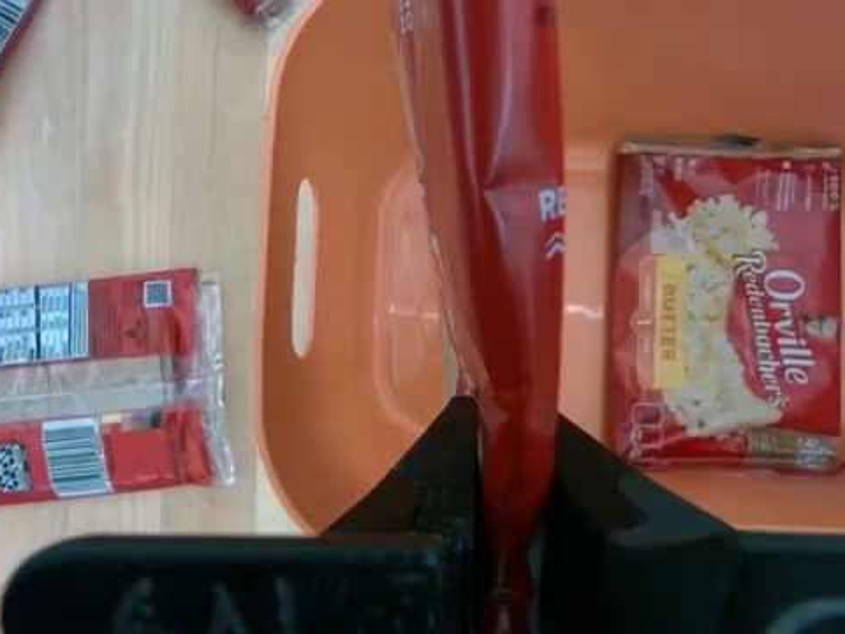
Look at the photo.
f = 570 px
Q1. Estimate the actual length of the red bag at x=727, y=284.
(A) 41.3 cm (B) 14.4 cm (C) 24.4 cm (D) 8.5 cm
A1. B

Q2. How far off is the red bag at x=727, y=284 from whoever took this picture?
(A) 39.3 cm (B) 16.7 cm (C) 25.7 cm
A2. C

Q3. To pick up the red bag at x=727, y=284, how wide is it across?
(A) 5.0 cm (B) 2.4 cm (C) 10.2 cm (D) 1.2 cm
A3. C

